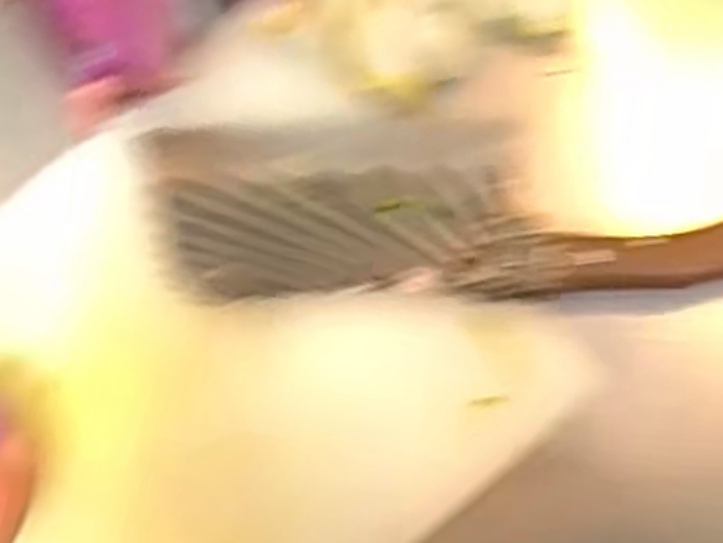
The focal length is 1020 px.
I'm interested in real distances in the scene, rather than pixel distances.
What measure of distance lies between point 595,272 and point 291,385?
0.157 metres

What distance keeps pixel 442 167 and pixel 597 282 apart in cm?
9.6

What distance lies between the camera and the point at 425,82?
1.652 feet

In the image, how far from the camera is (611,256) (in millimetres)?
475

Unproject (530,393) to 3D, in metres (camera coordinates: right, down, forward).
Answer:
(0.084, 0.060, 0.497)

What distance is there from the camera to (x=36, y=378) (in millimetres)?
538

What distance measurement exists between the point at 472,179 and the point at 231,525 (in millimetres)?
210

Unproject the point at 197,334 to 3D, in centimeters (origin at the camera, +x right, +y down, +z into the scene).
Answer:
(-8.1, 3.1, 51.5)

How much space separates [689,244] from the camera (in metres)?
0.470

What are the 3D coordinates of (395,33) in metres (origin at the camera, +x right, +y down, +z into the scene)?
(0.017, -0.114, 0.494)

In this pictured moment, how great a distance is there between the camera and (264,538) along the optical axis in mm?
508

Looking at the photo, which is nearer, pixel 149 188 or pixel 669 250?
pixel 669 250

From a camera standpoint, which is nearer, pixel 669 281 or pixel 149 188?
pixel 669 281

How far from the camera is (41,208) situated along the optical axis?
0.533 m

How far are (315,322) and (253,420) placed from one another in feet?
0.190

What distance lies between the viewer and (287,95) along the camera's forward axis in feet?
1.687

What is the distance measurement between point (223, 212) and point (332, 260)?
0.060m

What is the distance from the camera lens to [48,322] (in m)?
0.537

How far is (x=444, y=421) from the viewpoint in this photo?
50.1 centimetres

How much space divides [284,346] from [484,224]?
114 millimetres
